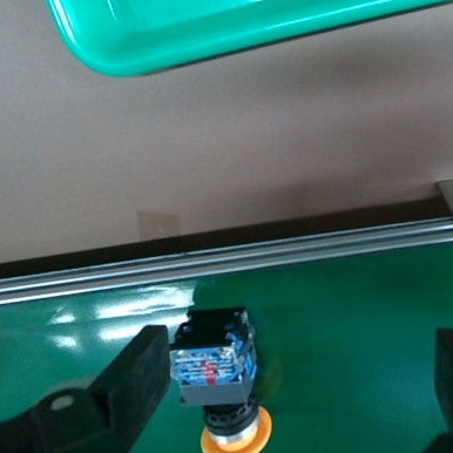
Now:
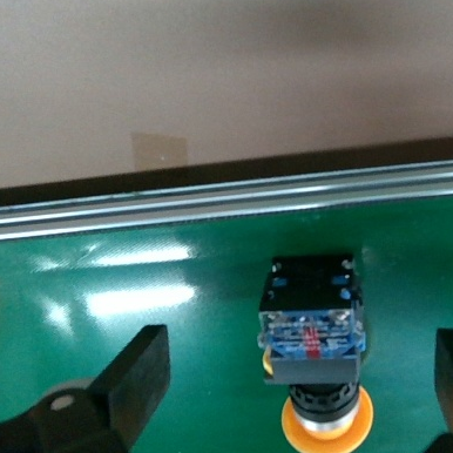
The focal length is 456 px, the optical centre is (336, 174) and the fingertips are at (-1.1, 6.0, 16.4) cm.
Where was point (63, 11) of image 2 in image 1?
[88, 125]
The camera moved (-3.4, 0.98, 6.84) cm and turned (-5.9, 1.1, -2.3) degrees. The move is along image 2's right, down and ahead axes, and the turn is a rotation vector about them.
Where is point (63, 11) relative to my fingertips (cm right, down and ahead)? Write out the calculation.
Match in image 1: (88, 125)
Lens distortion: small
Without the rotation = (88, 125) rotated by (5.9, -1.1, 2.3) degrees = (75, 66)
Parallax in y = 66 - 11 = 55 px
Pixels from centre = 66 - 174 = -108 px
Depth = (focal length × move down - pixels from centre × move ahead) / parallax = (456 × 0.98 - (-108) × 6.84) / 55 = (446.88 - (-738.72)) / 55 = 1185.6 / 55 = 21.6 cm
Right of the camera ≈ -13.1 cm
Down from the camera ≈ -7.9 cm
From the fingertips = (right, down, depth) - fingertips = (-13.1, -7.9, 21.6) - (-1.1, 6.0, 16.4) = (-12.0, -13.9, 5.2) cm
Between the fingers? no
